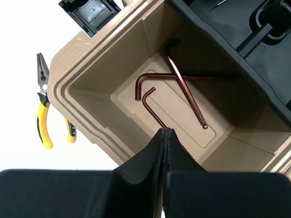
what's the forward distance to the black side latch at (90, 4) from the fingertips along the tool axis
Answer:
16.7 cm
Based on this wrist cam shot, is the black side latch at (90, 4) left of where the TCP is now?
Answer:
yes
